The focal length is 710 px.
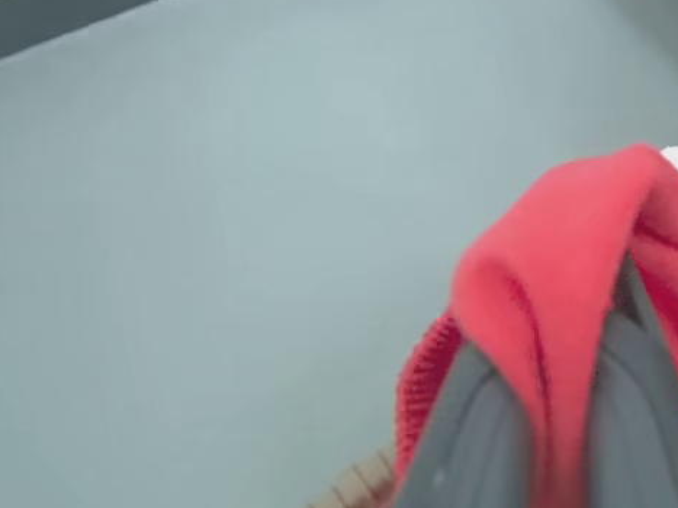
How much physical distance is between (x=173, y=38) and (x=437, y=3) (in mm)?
164

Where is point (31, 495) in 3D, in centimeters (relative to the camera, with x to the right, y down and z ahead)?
(-12.8, 10.4, 35.9)

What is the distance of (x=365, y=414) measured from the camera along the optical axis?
0.355 meters

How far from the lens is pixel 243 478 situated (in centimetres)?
35.0

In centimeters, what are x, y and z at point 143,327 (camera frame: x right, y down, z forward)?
(-9.1, 3.5, 38.7)

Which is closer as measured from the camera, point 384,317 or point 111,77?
point 384,317

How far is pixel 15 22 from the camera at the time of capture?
0.440 m

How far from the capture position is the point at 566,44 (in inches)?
17.11

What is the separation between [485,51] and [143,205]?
21.8 centimetres

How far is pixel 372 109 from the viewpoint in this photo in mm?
429

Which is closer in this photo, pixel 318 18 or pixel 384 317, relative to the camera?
pixel 384 317

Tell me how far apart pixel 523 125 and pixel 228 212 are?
174mm

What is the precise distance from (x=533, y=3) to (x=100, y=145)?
0.276 metres

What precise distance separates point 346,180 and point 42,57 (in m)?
0.194

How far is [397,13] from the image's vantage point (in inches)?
18.04

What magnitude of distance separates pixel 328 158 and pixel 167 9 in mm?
148

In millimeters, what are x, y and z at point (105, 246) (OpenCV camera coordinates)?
(-114, -5, 408)

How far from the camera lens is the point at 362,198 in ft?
1.329

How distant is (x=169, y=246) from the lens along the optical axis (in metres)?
0.405

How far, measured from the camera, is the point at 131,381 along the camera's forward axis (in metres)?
0.376
